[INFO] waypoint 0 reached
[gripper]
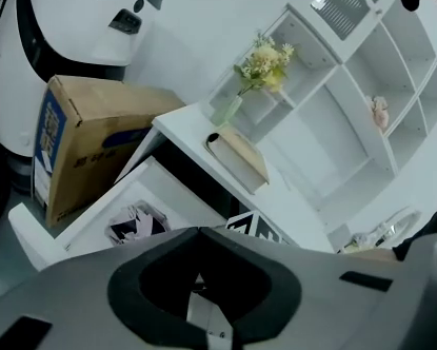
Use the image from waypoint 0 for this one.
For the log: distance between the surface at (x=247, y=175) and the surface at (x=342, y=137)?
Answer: Roughly 0.891 metres
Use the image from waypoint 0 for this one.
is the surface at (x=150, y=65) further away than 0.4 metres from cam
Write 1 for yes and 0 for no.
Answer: 1
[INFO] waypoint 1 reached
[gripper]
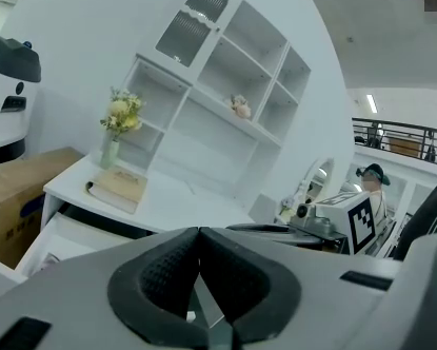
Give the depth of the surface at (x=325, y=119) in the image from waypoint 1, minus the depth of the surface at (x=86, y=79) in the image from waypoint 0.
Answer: 1.289 metres
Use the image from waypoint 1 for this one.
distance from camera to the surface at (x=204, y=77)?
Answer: Roughly 0.931 metres
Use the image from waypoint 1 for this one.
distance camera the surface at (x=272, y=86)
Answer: Roughly 0.887 metres
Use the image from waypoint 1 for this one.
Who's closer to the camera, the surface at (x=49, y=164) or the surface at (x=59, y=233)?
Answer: The surface at (x=59, y=233)
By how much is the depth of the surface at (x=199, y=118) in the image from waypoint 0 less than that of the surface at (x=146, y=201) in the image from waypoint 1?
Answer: 0.086 metres
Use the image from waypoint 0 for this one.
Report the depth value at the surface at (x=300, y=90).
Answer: Roughly 0.636 metres
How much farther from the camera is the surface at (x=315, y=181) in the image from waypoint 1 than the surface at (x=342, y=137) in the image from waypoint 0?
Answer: 1.046 metres
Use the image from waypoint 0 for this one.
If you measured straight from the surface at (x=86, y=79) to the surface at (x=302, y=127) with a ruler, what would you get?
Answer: Roughly 1.010 metres
